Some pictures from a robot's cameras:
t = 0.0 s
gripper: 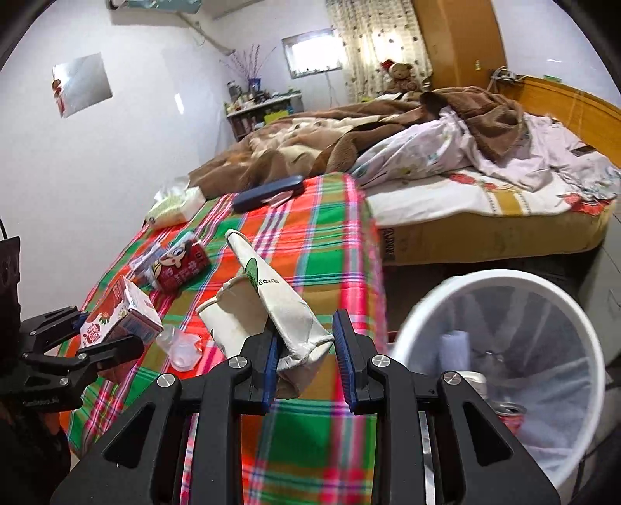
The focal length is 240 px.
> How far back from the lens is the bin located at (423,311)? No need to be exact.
19 centimetres
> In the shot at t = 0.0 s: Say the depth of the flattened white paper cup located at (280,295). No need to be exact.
10 centimetres
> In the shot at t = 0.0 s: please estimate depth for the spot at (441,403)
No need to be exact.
6 centimetres
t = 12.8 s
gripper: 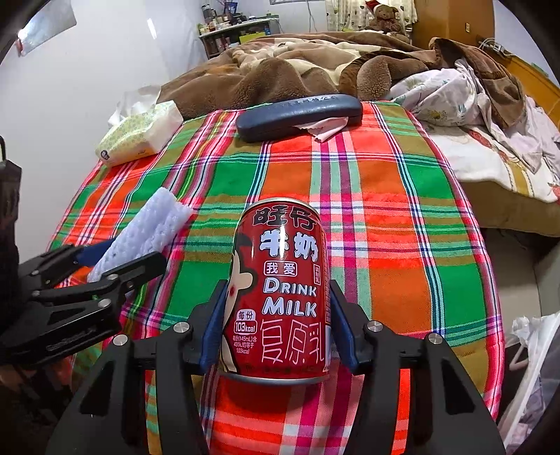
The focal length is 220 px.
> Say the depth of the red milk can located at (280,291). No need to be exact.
8 centimetres
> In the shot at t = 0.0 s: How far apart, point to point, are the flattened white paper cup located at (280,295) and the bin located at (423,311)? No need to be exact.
15 centimetres
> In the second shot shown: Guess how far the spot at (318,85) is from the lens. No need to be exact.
35 centimetres
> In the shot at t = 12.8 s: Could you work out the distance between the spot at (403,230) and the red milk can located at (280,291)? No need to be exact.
11 centimetres
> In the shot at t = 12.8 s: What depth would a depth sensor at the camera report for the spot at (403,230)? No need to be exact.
14 centimetres
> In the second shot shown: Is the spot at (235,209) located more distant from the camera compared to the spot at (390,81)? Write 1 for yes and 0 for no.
0
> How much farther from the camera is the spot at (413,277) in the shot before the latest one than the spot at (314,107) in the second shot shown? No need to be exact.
49 centimetres
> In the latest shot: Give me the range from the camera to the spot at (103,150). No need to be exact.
25 centimetres
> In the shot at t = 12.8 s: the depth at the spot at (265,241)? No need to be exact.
9 centimetres
